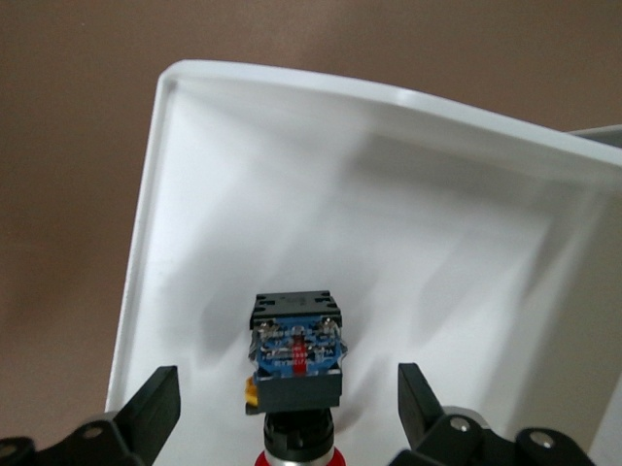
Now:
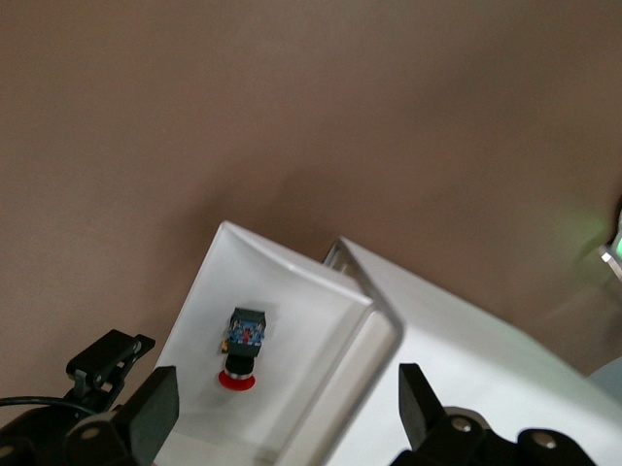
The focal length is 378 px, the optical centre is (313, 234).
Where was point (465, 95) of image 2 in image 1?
out of view
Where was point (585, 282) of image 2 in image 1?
out of view
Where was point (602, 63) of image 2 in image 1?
out of view
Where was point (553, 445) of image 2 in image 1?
on the gripper
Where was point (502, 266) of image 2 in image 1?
out of view
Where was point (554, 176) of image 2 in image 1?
out of view
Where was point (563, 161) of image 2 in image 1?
out of view
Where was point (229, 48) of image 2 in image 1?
out of view
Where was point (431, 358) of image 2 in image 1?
out of view
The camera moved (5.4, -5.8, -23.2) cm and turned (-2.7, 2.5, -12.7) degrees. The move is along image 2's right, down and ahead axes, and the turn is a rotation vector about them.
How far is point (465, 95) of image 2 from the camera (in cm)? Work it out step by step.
Match in image 1: out of view, so can't triangulate
Depth by eye ≈ 50.8 cm
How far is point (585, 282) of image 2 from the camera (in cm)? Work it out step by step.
Match in image 1: out of view, so can't triangulate
Depth by eye ≈ 61.4 cm
